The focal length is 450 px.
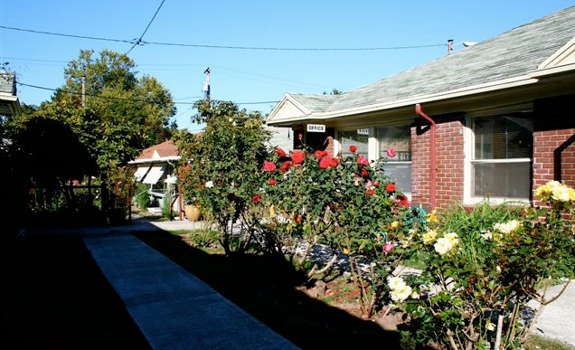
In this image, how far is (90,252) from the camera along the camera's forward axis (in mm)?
8984

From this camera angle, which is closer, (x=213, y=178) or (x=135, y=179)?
(x=213, y=178)

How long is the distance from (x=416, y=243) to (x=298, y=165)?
2.41 m

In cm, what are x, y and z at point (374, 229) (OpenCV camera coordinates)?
(90, 56, 464)

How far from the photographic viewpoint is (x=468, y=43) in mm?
13070

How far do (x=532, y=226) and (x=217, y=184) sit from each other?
5305 mm

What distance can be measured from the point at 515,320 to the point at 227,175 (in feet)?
16.6

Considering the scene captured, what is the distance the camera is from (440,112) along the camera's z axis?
27.4 ft

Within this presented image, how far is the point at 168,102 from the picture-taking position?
5531cm

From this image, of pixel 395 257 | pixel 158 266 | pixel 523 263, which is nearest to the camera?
pixel 523 263

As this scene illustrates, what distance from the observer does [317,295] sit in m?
5.70

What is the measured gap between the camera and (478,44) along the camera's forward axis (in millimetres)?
10664

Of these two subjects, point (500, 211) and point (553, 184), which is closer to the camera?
point (553, 184)

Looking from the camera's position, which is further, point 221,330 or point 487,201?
point 487,201

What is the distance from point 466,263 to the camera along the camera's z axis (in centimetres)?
311

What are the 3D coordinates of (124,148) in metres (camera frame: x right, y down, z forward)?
(-4.89, -0.79, 13.55)

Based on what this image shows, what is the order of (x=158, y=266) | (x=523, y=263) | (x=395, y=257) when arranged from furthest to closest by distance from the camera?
(x=158, y=266) → (x=395, y=257) → (x=523, y=263)

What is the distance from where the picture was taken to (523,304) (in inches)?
130

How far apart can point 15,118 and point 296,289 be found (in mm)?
11145

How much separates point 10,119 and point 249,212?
1155cm

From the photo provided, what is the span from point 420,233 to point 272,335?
168 centimetres

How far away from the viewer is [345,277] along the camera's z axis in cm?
655

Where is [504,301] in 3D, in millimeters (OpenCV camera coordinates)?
(1484, 864, 3090)
